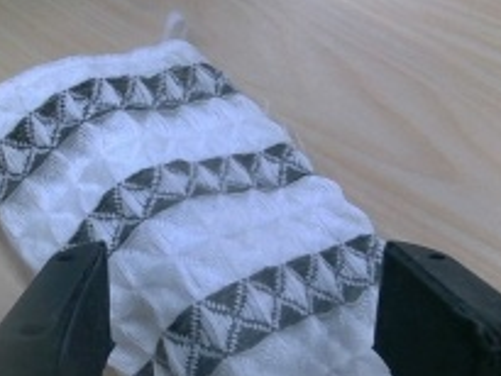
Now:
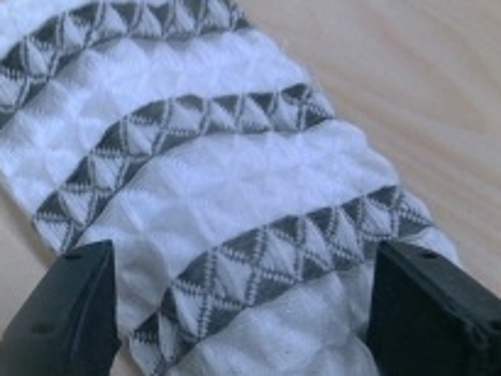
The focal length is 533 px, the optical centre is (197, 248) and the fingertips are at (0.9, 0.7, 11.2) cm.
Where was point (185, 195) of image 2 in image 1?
[172, 254]
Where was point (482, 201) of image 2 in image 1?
[454, 247]
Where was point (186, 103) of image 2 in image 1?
[174, 169]
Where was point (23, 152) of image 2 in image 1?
[30, 215]
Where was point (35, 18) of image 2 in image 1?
[39, 95]
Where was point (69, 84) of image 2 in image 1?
[70, 153]
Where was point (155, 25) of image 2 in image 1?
[146, 95]
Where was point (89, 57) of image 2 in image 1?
[87, 129]
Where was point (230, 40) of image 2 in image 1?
[216, 105]
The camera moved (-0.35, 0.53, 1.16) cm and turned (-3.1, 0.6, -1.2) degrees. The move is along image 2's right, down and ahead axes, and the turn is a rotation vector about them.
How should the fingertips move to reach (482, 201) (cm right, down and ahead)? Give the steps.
Same point in image 1: (454, 247)
Lens distortion: small
Corrected for the turn = (454, 247) rotated by (3.1, -0.6, 1.2) degrees = (448, 224)
Shift in x = 448 - 482 = -34 px
Pixels from centre = 448 - 197 = 251 px
Depth = (focal length × move right - pixels from centre × move ahead) / shift = (533 × (-0.35) - 251 × 1.16) / (-34) = (-186.55 - 291.16) / (-34) = -477.71 / (-34) = 14.1 cm
Right of the camera = (x - centre x) × depth / focal length = (482 - 197) × 14.1 / 533 = 7.5 cm
Down from the camera = (y - centre y) × depth / focal length = (201 - 248) × 14.1 / 533 = -1.2 cm
Offset = (right, down, depth) - fingertips = (7.5, -1.2, 14.1) - (0.9, 0.7, 11.2) = (6.6, -1.9, 2.9) cm
Between the fingers? no
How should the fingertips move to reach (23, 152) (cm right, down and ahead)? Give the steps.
Same point in image 1: (30, 215)
Lens distortion: small
Corrected for the turn = (30, 215) rotated by (3.1, -0.6, 1.2) degrees = (24, 182)
Shift in y = 182 - 152 = 30 px
Pixels from centre = 182 - 248 = -66 px
Depth = (focal length × move down - pixels from centre × move ahead) / shift = (533 × 0.53 - (-66) × 1.16) / 30 = (282.49 - (-76.56)) / 30 = 359.05 / 30 = 12.0 cm
Right of the camera = (x - centre x) × depth / focal length = (23 - 197) × 12.0 / 533 = -3.9 cm
Down from the camera = (y - centre y) × depth / focal length = (152 - 248) × 12.0 / 533 = -2.2 cm
Offset = (right, down, depth) - fingertips = (-3.9, -2.2, 12.0) - (0.9, 0.7, 11.2) = (-4.8, -2.9, 0.8) cm
Between the fingers? no
